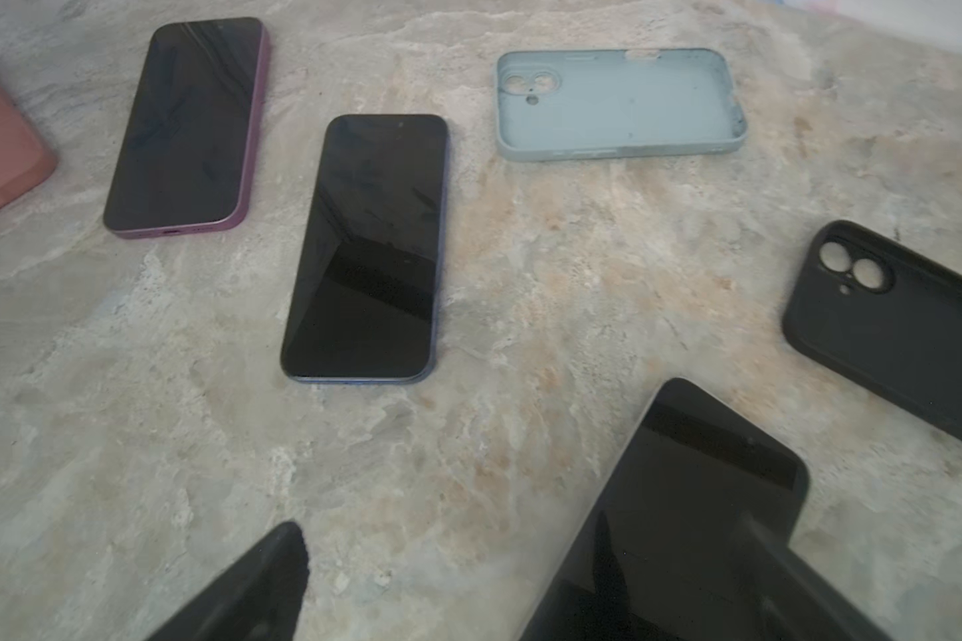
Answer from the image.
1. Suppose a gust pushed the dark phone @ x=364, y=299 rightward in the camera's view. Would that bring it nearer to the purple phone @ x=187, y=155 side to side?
No.
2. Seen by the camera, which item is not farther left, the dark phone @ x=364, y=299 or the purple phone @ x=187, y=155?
The dark phone.
